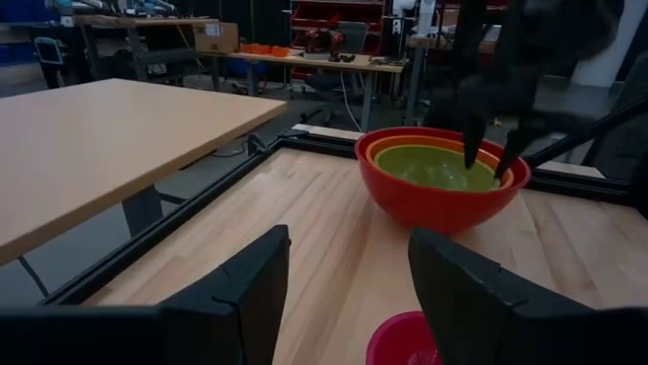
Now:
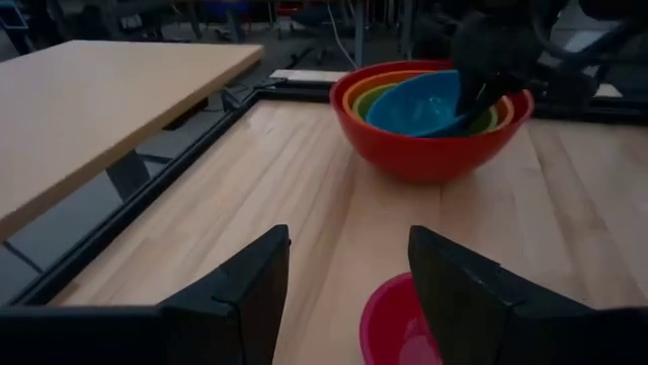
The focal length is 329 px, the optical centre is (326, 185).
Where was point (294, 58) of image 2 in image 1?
[303, 117]
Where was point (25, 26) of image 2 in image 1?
[60, 62]
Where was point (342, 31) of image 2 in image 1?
[351, 99]
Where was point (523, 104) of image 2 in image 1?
[522, 172]
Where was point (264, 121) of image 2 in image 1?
[286, 166]
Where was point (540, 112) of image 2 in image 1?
[534, 184]
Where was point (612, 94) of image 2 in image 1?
[595, 175]
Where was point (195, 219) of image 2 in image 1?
[221, 245]
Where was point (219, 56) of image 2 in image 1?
[246, 106]
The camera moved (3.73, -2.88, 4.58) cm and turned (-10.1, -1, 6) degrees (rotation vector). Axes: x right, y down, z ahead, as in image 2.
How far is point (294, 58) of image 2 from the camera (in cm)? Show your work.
Match in image 1: (303, 117)
Lens distortion: small
With the camera's turn undone = (303, 117) rotated by (10.1, 1, -6) degrees = (297, 56)
Shift in x = 297 - 294 = 3 px, too small to triangulate
Estimated depth ≈ 337.6 cm
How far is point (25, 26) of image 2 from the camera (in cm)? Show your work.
Match in image 1: (60, 62)
Lens distortion: small
With the camera's turn undone = (60, 62) rotated by (10.1, 1, -6) degrees = (34, 24)
Shift in x = 34 - 25 = 9 px, too small to triangulate
Estimated depth ≈ 333.3 cm
